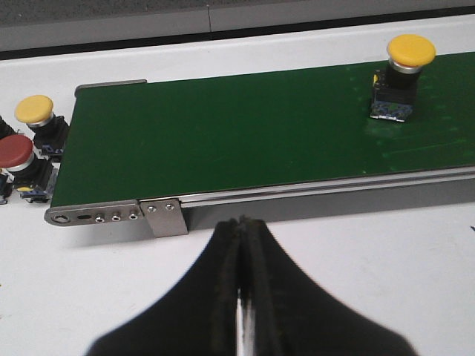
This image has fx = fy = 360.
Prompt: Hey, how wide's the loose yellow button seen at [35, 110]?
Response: Approximately 37 millimetres.

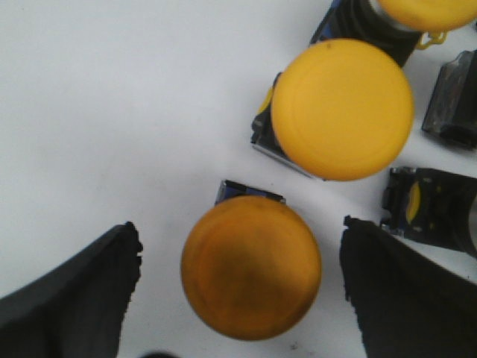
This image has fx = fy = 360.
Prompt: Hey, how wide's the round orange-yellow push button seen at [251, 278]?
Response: Approximately 38 millimetres.

